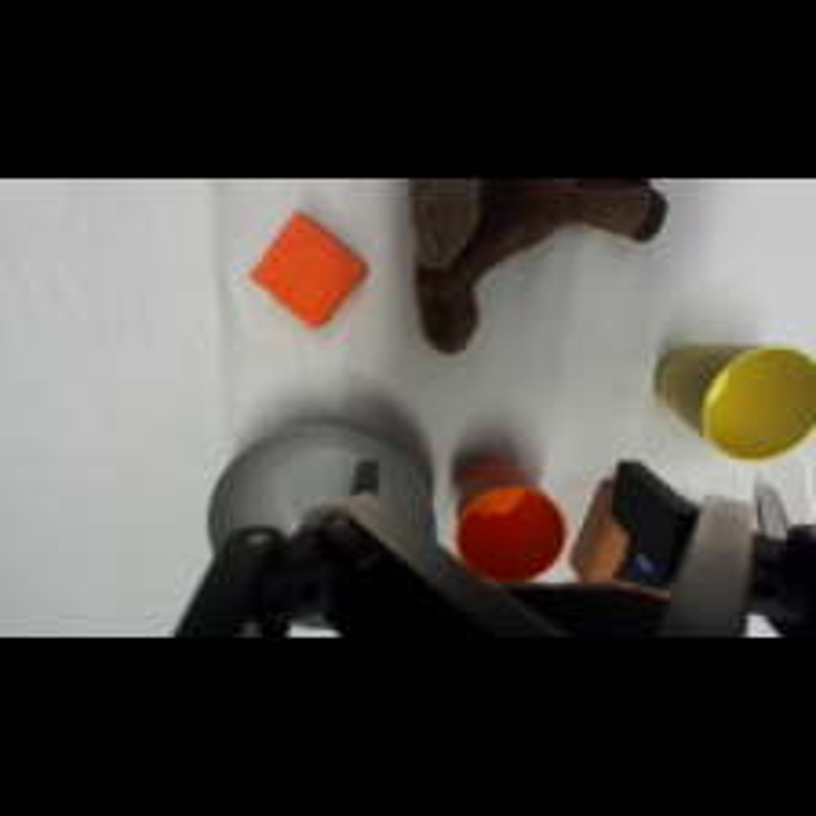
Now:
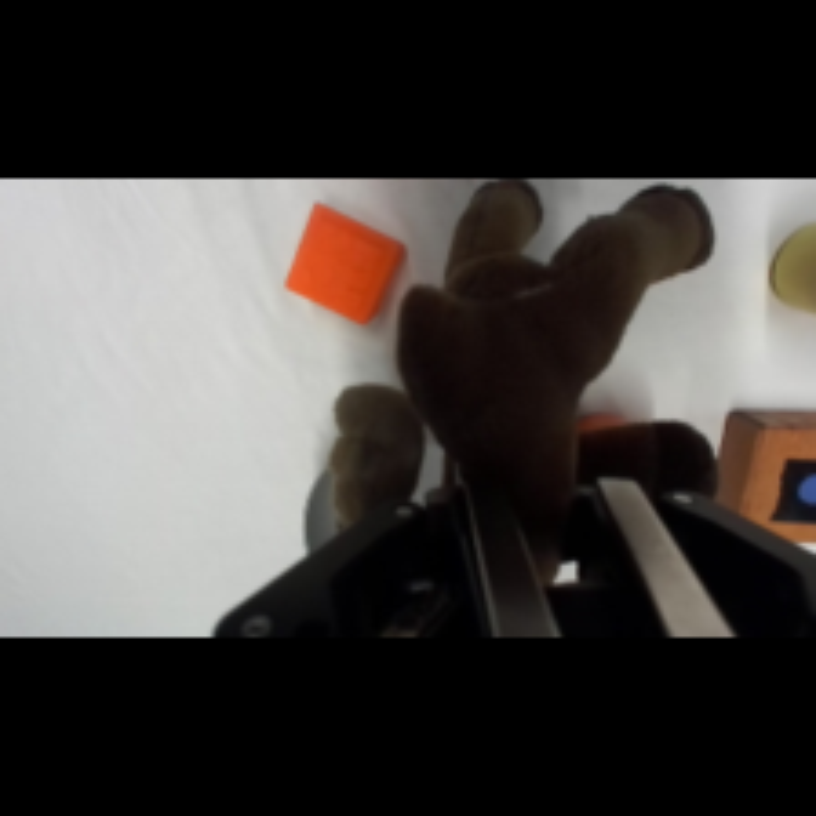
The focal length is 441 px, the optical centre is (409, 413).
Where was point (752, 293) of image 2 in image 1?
[639, 387]
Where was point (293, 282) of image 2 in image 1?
[258, 274]
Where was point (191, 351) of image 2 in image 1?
[140, 308]
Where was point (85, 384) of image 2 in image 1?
[19, 310]
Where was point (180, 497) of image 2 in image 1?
[90, 444]
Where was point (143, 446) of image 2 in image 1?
[65, 386]
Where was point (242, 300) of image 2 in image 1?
[204, 274]
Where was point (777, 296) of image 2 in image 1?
[658, 395]
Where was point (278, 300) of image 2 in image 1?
[240, 286]
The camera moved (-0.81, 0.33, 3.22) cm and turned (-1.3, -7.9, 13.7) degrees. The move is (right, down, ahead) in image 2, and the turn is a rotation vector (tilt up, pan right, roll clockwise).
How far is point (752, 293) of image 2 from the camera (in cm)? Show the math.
Same point in image 1: (639, 387)
Lens distortion: small
Corrected for the turn = (639, 387) rotated by (1.3, 7.9, -13.7) degrees = (708, 308)
Parallax in x = 708 − 752 = -44 px
Pixels from centre = 708 − 409 = 299 px
Depth = (focal length × move right − pixels from centre × move ahead) / parallax = (441 × (-0.81) − 299 × 3.22) / (-44) = (-357.21 − 962.78) / (-44) = -1319.99 / (-44) = 30.0 cm
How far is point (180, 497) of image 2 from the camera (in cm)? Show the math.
Same point in image 1: (90, 444)
Lens distortion: small
Corrected for the turn = (90, 444) rotated by (1.3, 7.9, -13.7) degrees = (188, 493)
Parallax in x = 188 − 180 = 8 px, too small to triangulate
Estimated depth ≈ 38.1 cm
